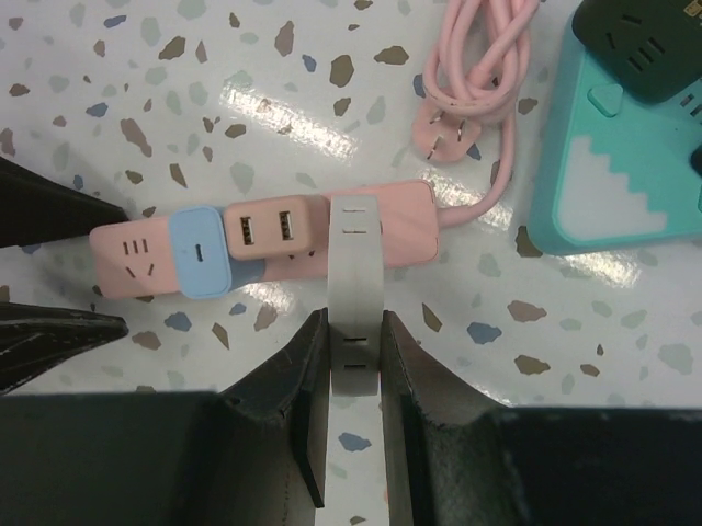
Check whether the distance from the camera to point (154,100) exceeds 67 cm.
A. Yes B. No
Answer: B.
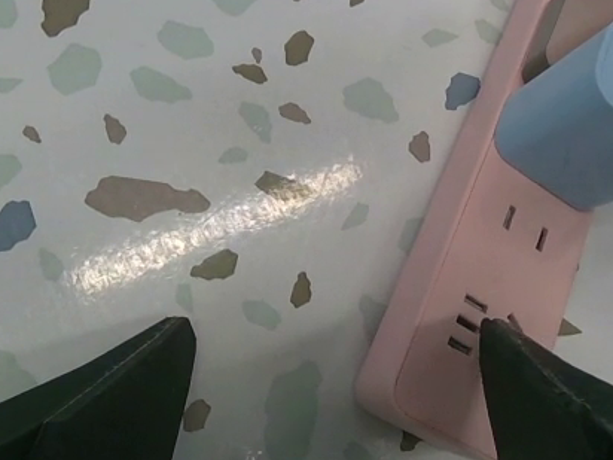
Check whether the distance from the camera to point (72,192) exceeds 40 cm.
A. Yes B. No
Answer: B.
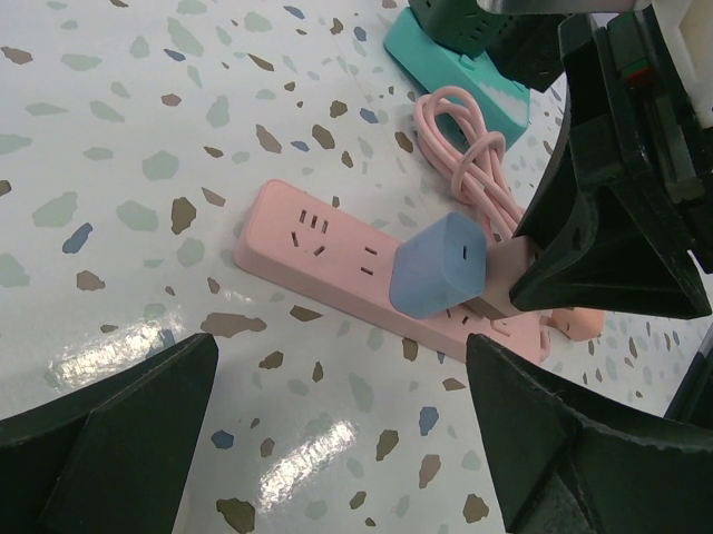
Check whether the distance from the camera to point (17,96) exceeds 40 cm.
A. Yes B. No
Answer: B.
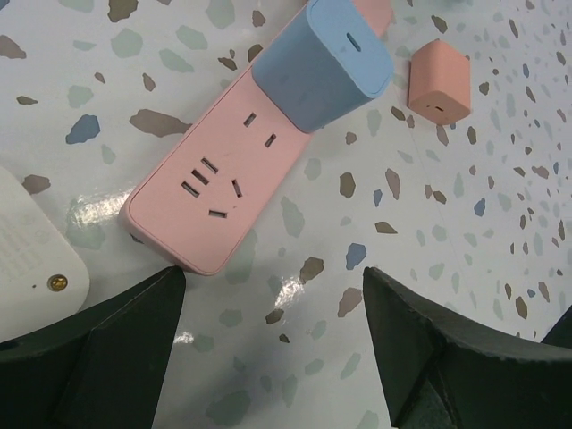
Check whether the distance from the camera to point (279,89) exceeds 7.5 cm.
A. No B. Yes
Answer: B.
